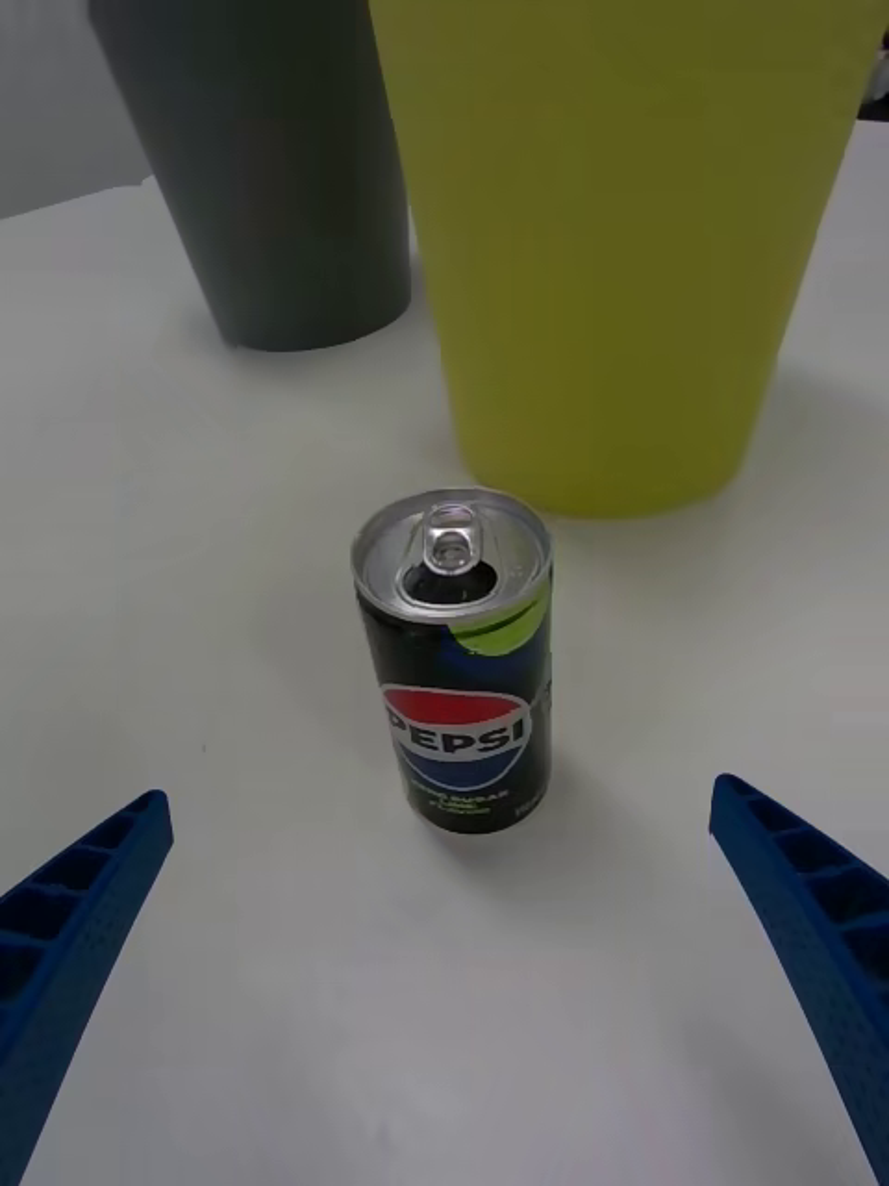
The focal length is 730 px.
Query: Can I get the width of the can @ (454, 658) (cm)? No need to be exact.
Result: 5 centimeters or so.
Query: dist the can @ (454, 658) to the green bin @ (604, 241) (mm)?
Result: I'd say 169 millimeters.
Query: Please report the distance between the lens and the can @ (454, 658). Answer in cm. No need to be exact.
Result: About 18 centimeters.
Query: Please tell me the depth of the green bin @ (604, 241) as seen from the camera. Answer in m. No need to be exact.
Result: It's 0.25 meters away.
